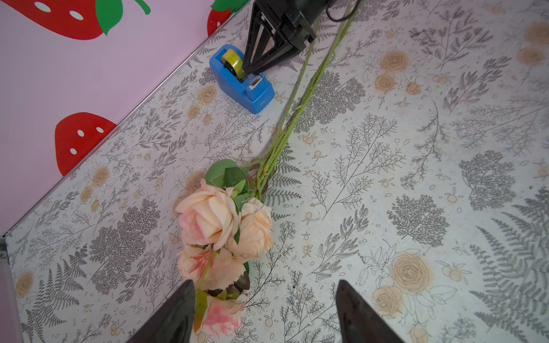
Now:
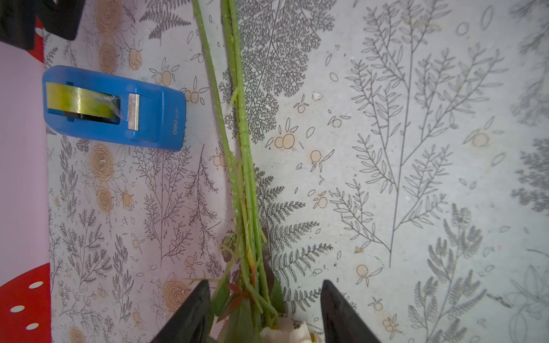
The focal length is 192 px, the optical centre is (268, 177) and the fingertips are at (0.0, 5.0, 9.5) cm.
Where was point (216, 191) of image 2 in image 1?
[260, 142]
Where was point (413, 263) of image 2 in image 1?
[333, 223]
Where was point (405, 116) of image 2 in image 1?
[362, 159]
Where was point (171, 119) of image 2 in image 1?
[263, 99]
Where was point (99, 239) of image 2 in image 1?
[172, 128]
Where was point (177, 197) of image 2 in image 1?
[237, 133]
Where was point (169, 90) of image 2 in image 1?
[271, 87]
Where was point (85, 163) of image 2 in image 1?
[197, 89]
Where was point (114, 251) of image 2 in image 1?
[176, 139]
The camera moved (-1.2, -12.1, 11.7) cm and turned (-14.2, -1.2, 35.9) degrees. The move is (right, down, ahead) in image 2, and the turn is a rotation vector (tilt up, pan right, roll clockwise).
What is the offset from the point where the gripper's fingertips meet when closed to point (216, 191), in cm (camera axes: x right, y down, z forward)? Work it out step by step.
Same point in image 1: (260, 142)
Lens distortion: small
Corrected for the turn = (260, 142) rotated by (14.2, 1.2, -35.9) degrees = (228, 104)
Parallax in y = 104 − 191 = -87 px
Pixels from centre = 104 − 177 = -73 px
Depth = (focal length × move down − pixels from centre × move ahead) ÷ parallax = (192 × (-12.1) − (-73) × 11.7) ÷ (-87) = (-2323.2 − (-854.1)) ÷ (-87) = -1469.1 ÷ (-87) = 16.9 cm
Right of the camera = (x − centre x) × depth ÷ focal length = (216 − 268) × 16.9 ÷ 192 = -4.6 cm
Down from the camera = (y − centre y) × depth ÷ focal length = (191 − 177) × 16.9 ÷ 192 = 1.2 cm
Offset = (right, down, depth) − fingertips = (-4.6, 1.2, 16.9) − (0.0, 5.0, 9.5) = (-4.6, -3.8, 7.4) cm
Would closing now pinch that exact spot? no
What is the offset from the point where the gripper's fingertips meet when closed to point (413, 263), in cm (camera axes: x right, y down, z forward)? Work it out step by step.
Same point in image 1: (333, 223)
Lens distortion: small
Corrected for the turn = (333, 223) rotated by (14.2, 1.2, -35.9) degrees = (337, 130)
Parallax in y = 130 − 263 = -133 px
Pixels from centre = 130 − 177 = -47 px
Depth = (focal length × move down − pixels from centre × move ahead) ÷ parallax = (192 × (-12.1) − (-47) × 11.7) ÷ (-133) = (-2323.2 − (-549.9)) ÷ (-133) = -1773.3 ÷ (-133) = 13.3 cm
Right of the camera ≈ 10.1 cm
Down from the camera ≈ 5.6 cm
Offset = (right, down, depth) − fingertips = (10.1, 5.6, 13.3) − (0.0, 5.0, 9.5) = (10.1, 0.6, 3.8) cm
Would closing now pinch that exact spot? no
